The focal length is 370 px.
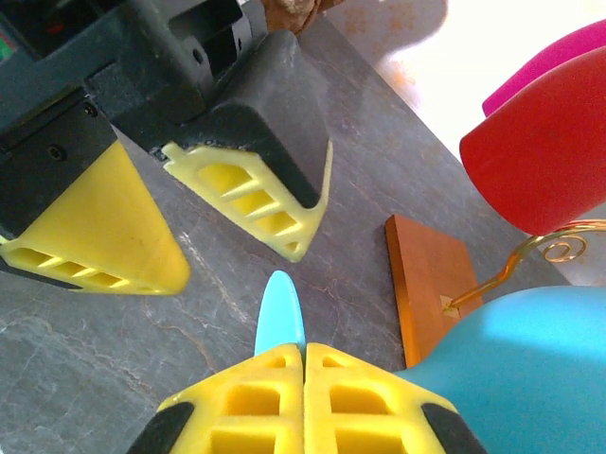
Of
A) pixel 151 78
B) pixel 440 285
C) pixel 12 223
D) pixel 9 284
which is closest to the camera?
pixel 151 78

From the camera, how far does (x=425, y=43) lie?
654mm

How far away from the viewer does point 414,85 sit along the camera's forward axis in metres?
0.691

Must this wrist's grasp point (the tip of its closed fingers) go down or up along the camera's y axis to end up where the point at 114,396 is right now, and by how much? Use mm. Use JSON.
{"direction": "down", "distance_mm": 68}

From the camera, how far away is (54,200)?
0.369ft

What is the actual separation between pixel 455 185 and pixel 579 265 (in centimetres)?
25.5

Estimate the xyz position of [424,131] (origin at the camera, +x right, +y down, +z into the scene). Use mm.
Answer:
(216, -169, 676)

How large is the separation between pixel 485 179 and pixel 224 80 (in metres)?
0.180

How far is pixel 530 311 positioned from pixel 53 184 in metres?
0.162

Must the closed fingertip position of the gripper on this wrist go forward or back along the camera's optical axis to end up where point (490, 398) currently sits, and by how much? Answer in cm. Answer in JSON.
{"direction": "forward", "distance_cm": 1.8}

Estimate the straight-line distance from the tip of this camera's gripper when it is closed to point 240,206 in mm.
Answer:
44

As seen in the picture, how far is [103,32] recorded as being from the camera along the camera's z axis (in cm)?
5.9

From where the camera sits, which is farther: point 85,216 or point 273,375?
point 85,216

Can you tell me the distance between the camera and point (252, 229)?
4.14 inches

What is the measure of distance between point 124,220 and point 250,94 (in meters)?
0.084

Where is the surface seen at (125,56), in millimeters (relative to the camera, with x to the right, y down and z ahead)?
(-30, -28, 62)

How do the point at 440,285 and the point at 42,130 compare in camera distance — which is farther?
the point at 440,285

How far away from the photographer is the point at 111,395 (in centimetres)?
21.8

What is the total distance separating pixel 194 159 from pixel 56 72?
2.8 cm

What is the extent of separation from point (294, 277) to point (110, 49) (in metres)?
0.288

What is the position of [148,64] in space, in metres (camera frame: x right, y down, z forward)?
(-0.027, -0.027, 0.063)

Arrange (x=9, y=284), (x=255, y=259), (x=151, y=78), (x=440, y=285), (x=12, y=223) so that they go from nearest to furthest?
(x=151, y=78) → (x=12, y=223) → (x=9, y=284) → (x=255, y=259) → (x=440, y=285)

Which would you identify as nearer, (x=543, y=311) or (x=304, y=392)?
(x=304, y=392)

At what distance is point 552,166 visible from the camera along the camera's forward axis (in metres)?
0.192

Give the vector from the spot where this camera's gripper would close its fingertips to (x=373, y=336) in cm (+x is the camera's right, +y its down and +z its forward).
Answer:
(6.2, 7.0, 25.3)

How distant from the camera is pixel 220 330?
27.4cm

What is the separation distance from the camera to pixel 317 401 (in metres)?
0.064
